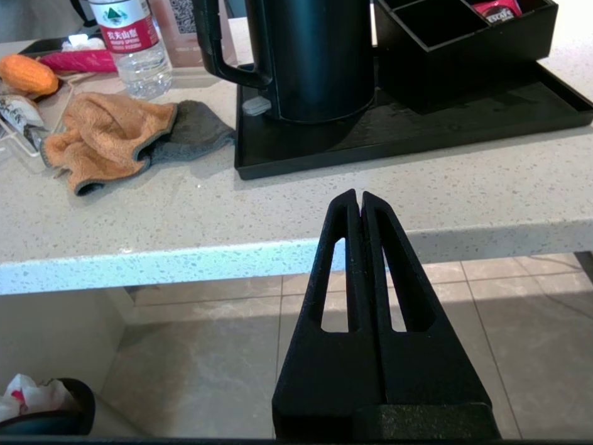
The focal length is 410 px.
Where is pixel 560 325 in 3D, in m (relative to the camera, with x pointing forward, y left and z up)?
(1.171, -0.801, -0.312)

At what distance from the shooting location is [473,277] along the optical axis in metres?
1.33

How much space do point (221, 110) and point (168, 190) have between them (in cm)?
15.9

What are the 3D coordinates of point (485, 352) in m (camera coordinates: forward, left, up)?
(1.156, -0.560, -0.385)

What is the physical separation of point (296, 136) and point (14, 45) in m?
0.72

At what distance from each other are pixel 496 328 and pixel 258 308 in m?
0.77

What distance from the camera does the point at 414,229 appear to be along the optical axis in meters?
0.33

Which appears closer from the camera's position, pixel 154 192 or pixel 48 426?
pixel 154 192

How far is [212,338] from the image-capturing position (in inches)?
53.05

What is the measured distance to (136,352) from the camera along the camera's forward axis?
53.55 inches

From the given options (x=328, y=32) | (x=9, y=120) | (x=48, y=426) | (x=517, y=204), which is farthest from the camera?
(x=48, y=426)

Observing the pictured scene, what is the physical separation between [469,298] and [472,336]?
0.450 feet

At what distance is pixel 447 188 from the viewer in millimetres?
358

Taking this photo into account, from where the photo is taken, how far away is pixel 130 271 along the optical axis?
36.9 cm

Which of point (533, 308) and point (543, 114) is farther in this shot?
point (533, 308)

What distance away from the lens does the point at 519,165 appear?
366 mm

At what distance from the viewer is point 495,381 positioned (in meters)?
1.10

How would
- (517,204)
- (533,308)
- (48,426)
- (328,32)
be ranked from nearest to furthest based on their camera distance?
(517,204) < (328,32) < (48,426) < (533,308)

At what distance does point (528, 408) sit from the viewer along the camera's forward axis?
1.04m

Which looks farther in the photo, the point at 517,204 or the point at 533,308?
the point at 533,308

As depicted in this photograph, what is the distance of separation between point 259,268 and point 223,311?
1.11 meters

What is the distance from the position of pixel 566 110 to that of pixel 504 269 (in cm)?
104.9

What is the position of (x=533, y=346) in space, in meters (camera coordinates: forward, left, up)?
(1.143, -0.698, -0.365)
